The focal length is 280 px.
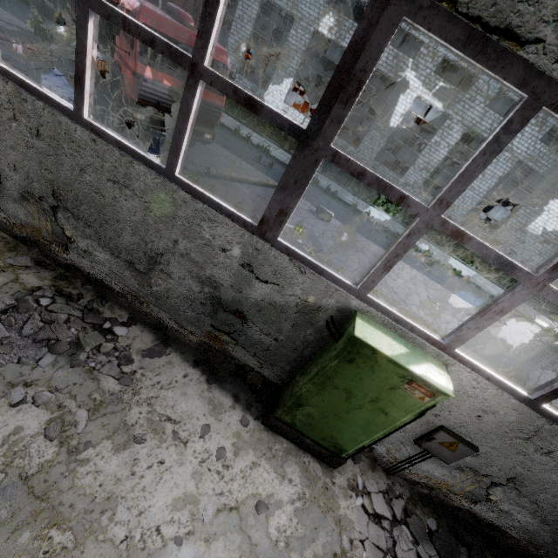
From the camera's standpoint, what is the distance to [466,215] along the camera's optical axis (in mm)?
31156

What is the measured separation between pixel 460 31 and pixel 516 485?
5855mm

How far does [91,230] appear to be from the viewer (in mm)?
4227

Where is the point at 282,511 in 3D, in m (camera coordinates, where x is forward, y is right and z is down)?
(3.79, 0.05, 3.16)

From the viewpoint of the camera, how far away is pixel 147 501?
3242 mm

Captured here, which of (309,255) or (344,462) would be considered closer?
(309,255)

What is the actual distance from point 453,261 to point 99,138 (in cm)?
2036

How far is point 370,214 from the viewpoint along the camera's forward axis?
57.0 feet

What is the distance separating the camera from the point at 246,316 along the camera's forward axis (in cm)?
416

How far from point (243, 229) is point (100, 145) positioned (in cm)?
207

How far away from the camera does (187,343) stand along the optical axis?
487 cm

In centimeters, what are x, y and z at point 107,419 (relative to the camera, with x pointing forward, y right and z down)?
(363, -223, 183)

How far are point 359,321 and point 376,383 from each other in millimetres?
798

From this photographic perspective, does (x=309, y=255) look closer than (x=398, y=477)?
Yes

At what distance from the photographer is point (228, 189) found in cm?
1055

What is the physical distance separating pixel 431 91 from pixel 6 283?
26104mm

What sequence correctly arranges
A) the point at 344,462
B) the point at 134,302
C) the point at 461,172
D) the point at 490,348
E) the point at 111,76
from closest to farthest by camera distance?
the point at 461,172 < the point at 344,462 < the point at 134,302 < the point at 111,76 < the point at 490,348

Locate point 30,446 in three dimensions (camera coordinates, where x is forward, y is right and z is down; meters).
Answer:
(3.12, -2.79, 1.88)

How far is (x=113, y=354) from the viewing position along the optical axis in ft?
13.9

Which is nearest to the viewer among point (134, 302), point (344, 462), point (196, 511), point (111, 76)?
point (196, 511)

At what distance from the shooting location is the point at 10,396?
3326mm

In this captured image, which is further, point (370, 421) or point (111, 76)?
point (111, 76)

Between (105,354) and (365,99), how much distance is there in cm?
4408
